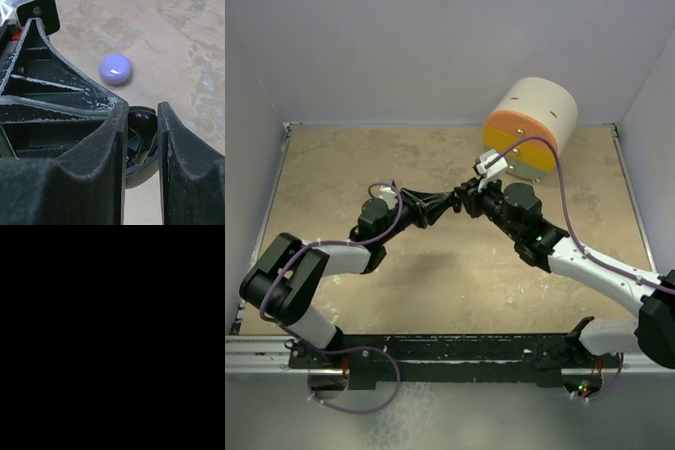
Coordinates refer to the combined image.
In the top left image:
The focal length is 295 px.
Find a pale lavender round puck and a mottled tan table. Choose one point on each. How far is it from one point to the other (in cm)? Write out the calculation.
Pale lavender round puck: at (116, 69), depth ≈ 43.5 cm
Mottled tan table: at (215, 13), depth ≈ 51.5 cm
Difference across the image ≈ 19.4 cm
Depth difference = 51.5 − 43.5 = 8.0 cm
Distance = √(difference across the image² + depth difference²) = √(19.4² + 8.0²) = 21.0 cm
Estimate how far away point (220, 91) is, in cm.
43.0
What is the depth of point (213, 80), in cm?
44.2
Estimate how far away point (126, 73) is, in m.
0.433
